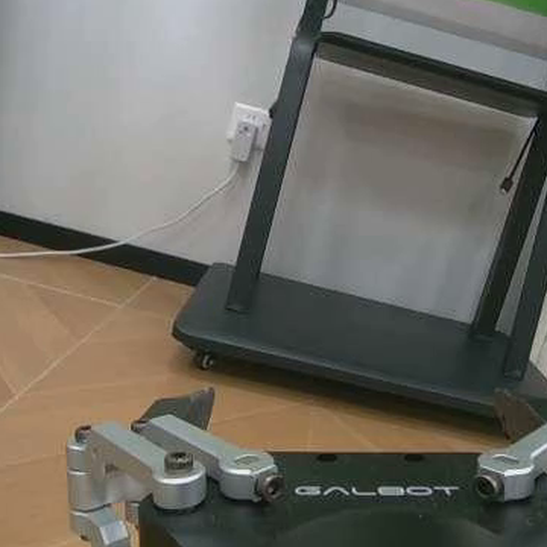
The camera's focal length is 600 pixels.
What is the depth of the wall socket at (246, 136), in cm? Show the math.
Actual span ≈ 12.2 cm
Edges: (240, 159), (254, 106)
Span in pixels = √((254 - 240)² + (159 - 106)²) = 55 px
Distance from the camera = focal length · actual span / span in pixels = 600 · 12.2 / 55 = 133.1 cm
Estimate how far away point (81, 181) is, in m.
1.356
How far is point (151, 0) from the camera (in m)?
1.264
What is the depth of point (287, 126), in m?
1.031
